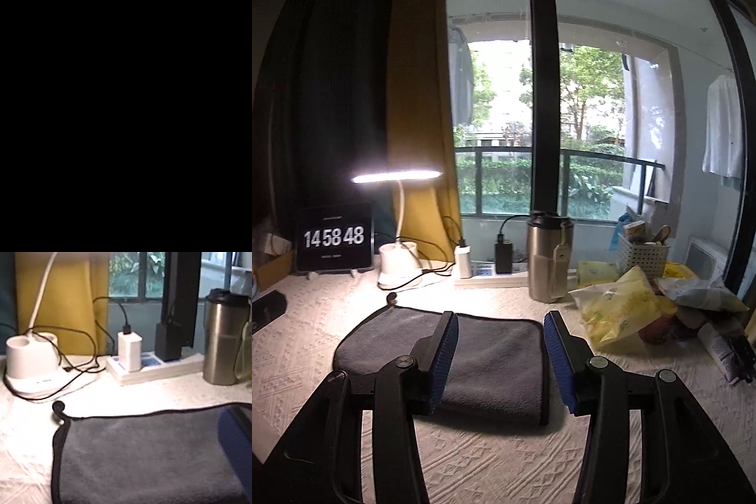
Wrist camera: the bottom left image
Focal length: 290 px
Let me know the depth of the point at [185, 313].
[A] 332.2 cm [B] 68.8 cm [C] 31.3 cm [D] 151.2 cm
B
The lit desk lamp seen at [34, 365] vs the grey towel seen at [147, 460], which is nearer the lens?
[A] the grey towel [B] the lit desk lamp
A
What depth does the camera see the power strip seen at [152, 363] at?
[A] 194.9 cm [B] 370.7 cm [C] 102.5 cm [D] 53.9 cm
D
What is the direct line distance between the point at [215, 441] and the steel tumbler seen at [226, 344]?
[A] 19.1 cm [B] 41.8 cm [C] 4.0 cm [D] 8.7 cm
A
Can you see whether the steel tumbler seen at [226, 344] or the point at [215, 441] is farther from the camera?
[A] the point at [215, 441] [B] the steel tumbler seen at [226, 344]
B
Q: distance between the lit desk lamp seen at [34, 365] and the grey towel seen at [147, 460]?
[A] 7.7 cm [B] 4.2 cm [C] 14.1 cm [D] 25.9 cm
D
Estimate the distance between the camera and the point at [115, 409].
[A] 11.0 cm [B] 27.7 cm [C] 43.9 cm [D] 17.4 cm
C
